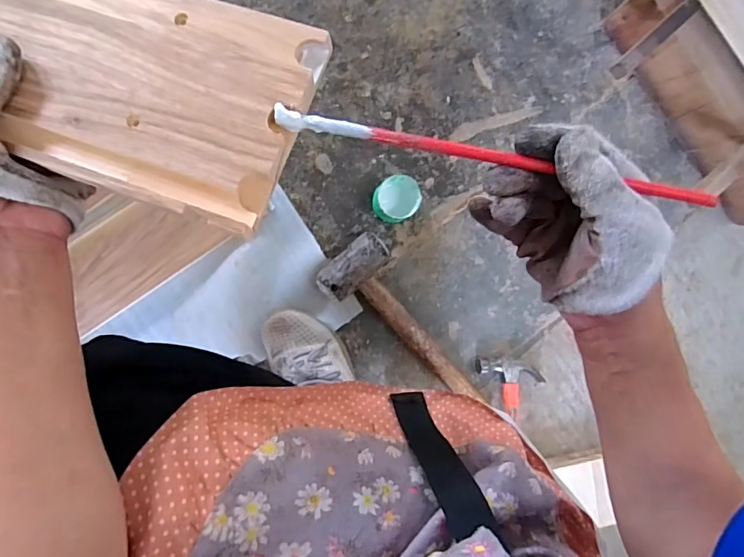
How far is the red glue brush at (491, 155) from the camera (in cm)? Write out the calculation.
Edges: (273, 113), (717, 205)
Real size parallel to the image plane ≈ 24.8 cm
Size in pixels = √((717 − 273)² + (205 − 113)²) = 453 px
Focal length ≈ 470 px
Distance = focal length × real size ÷ size in pixels = 470 × 24.8 ÷ 453 = 25.7 cm
